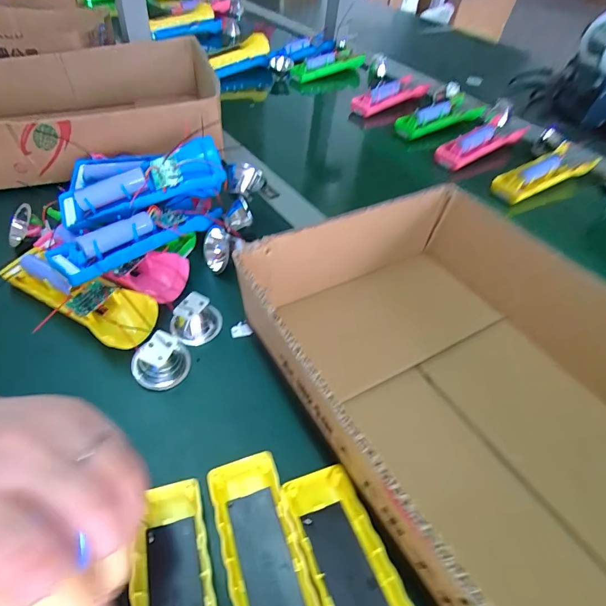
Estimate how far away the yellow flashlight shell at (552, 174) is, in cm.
48.3
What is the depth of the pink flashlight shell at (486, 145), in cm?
52.7
